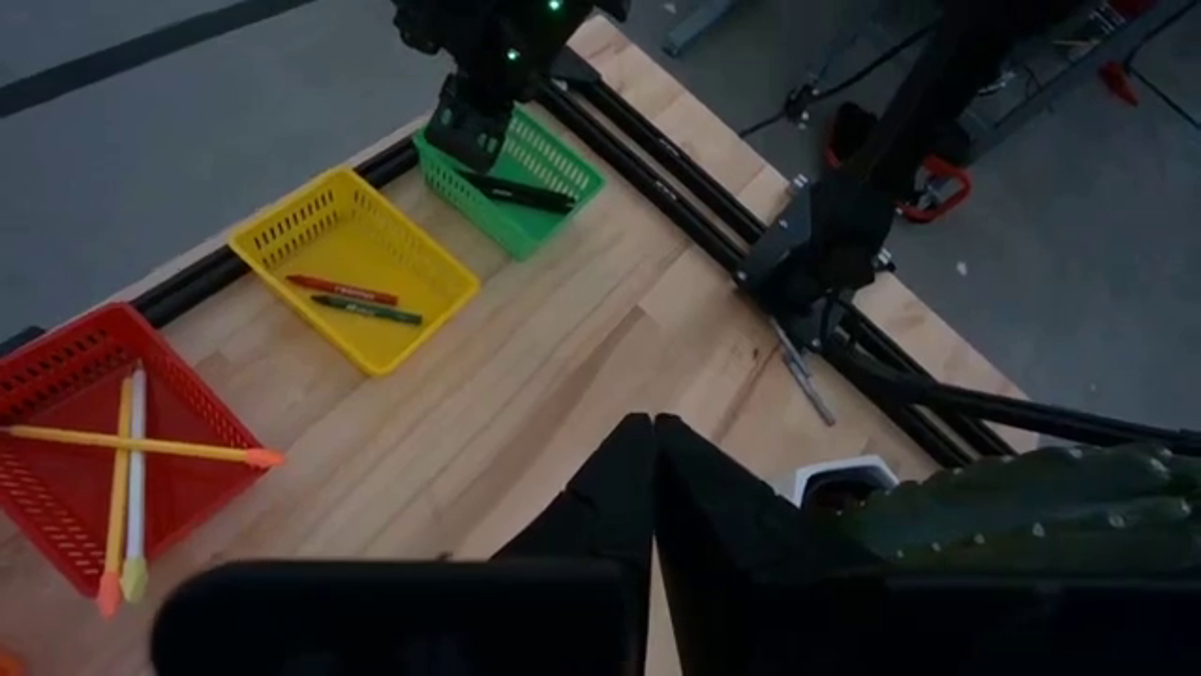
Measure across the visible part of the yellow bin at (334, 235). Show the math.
Physical size ≈ 15.1 cm
Opposite edges: (284, 201), (430, 334)
Size in the image = sqrt((430 - 284)^2 + (334 - 201)^2) = 197 px
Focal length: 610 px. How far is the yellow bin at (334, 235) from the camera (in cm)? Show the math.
Distance = focal length * physical size / size in the image = 610 * 15.1 / 197 = 46.8 cm
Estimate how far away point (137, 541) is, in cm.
34.3
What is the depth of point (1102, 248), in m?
2.616
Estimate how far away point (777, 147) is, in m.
2.099
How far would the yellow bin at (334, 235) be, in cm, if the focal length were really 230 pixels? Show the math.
Distance = focal length * physical size / size in the image = 230 * 15.1 / 197 = 17.6 cm
